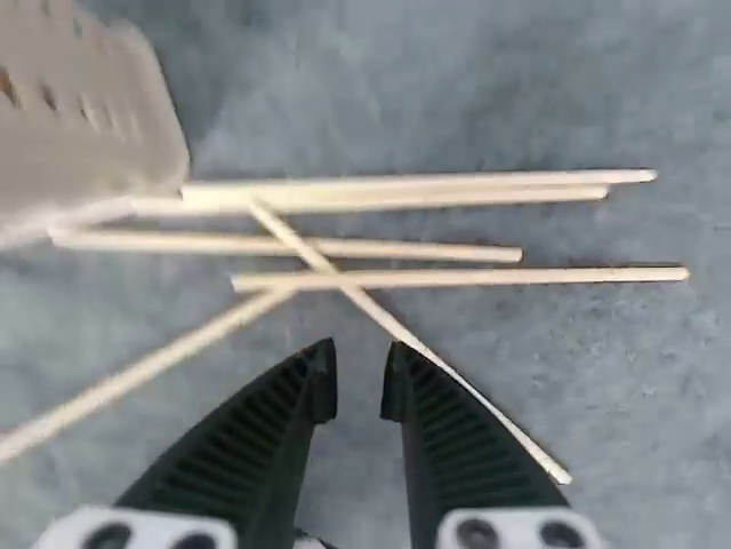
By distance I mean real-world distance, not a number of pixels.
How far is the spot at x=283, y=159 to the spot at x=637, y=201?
15.1 centimetres
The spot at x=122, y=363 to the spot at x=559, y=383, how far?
18.8 centimetres
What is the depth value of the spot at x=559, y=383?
23.0 centimetres
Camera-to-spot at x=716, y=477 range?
23.8 centimetres
